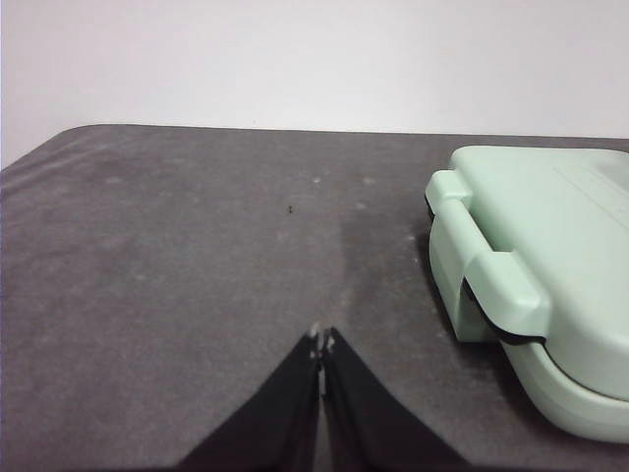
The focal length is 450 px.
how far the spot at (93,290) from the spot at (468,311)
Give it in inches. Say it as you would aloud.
Eleven inches.
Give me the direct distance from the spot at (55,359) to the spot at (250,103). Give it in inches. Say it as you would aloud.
Twenty inches.
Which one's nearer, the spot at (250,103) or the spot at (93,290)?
The spot at (93,290).
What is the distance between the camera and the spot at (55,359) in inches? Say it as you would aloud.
Eleven inches.
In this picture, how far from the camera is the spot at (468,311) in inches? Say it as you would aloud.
Eleven inches.
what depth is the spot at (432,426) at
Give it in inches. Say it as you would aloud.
Ten inches.
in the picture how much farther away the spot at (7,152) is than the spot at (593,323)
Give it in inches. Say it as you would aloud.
Twenty-one inches.
